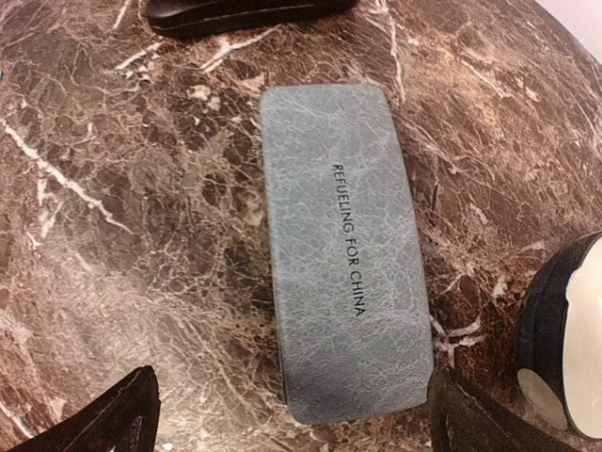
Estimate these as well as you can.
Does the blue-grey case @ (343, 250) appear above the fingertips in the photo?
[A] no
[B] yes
B
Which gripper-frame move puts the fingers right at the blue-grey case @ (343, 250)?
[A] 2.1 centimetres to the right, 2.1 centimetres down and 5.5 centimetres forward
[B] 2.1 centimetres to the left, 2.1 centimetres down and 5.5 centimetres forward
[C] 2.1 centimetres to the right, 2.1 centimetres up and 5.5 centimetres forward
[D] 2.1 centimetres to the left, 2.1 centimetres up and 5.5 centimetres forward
C
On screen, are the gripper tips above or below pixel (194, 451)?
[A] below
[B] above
B
